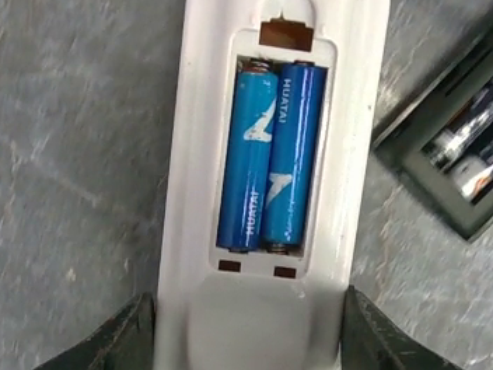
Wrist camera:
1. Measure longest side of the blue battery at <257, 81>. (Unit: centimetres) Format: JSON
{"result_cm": 4.5}
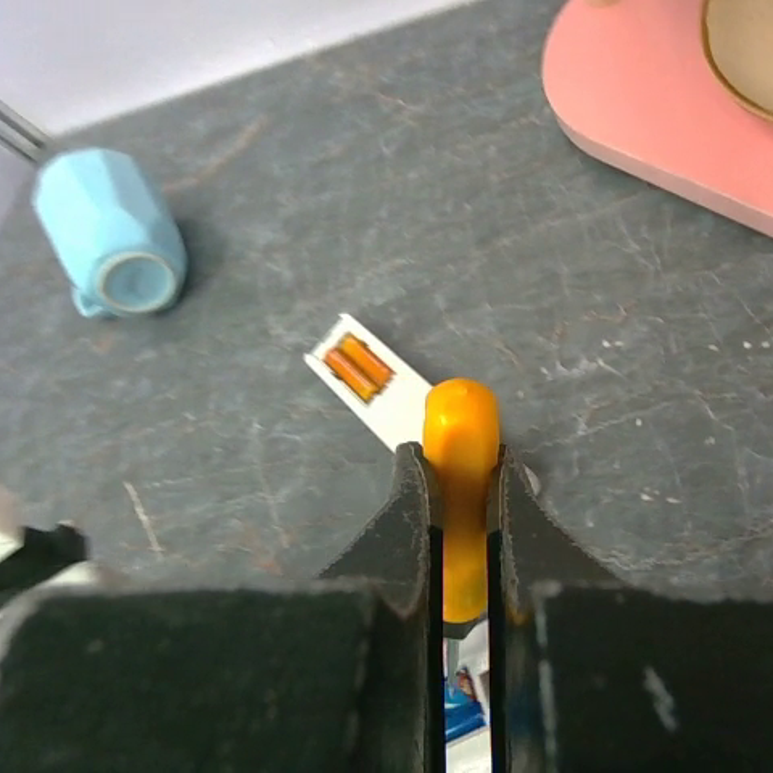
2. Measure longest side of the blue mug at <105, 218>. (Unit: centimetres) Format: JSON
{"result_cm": 12.1}
